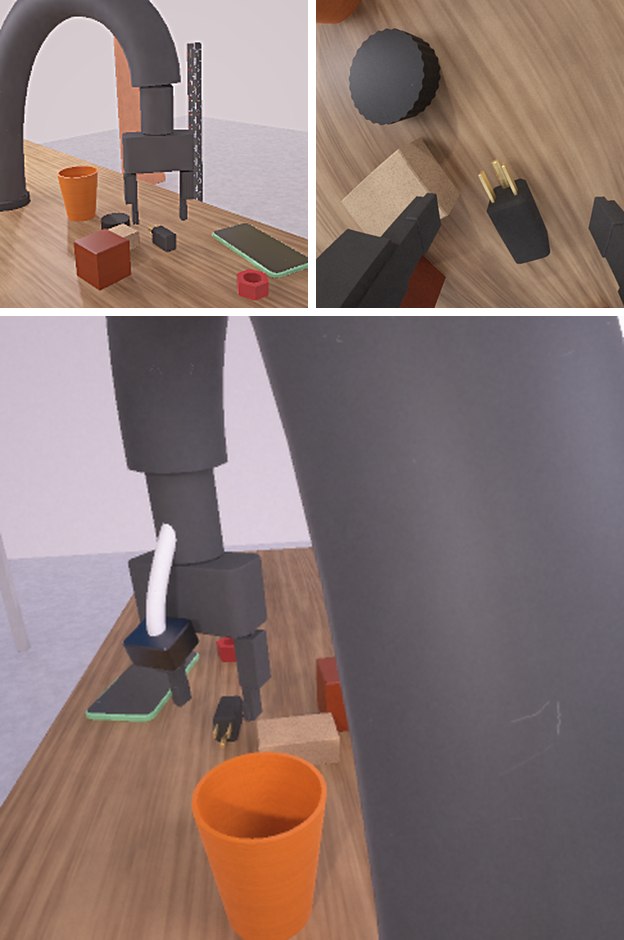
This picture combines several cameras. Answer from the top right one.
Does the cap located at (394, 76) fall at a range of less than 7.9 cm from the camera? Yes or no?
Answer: No
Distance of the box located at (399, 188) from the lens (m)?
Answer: About 0.113 m
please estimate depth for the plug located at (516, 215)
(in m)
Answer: About 0.101 m
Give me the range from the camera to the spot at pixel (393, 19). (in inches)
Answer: About 4.5 in
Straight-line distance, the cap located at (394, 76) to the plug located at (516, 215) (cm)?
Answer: About 9.4 cm
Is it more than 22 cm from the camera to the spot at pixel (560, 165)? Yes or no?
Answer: No
